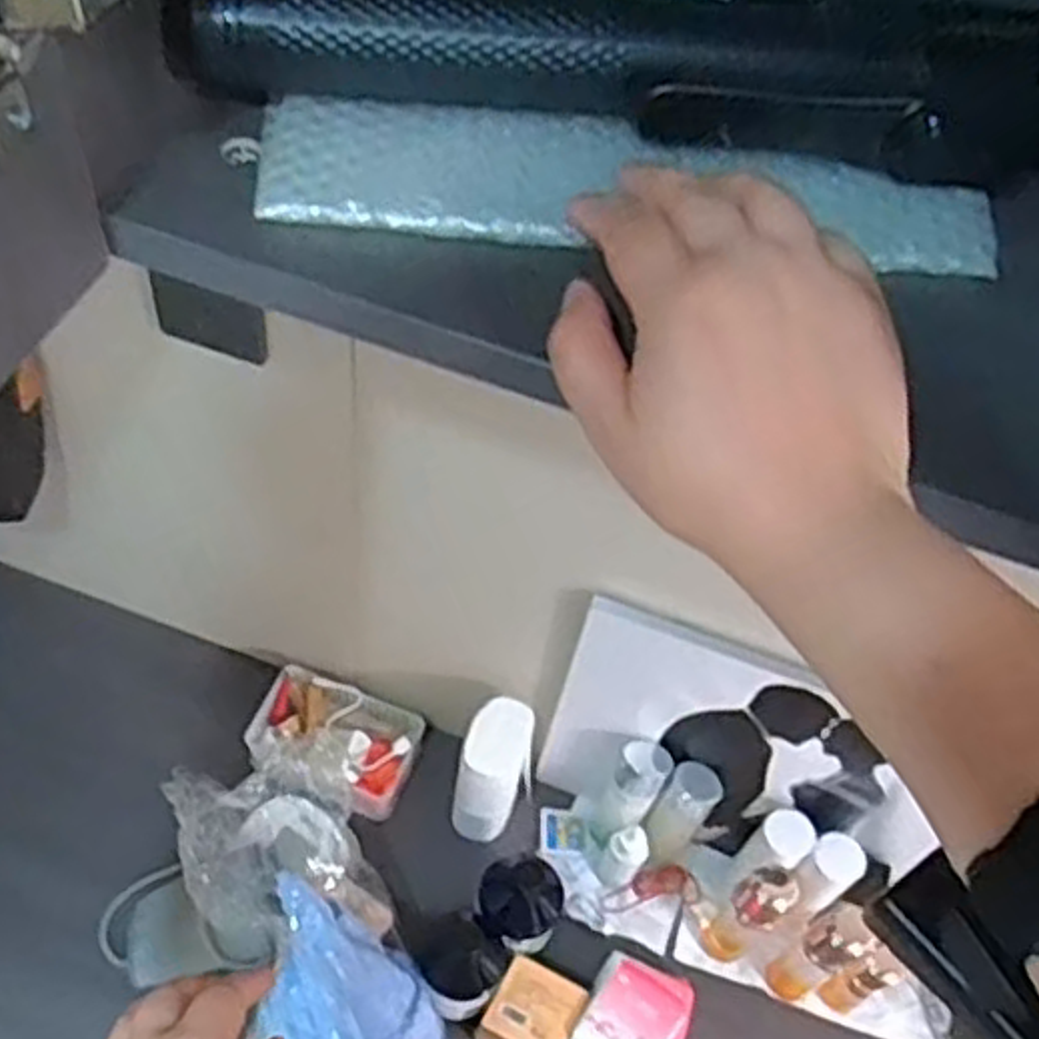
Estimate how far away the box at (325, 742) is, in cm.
115.1
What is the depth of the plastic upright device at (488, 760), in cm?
111.8
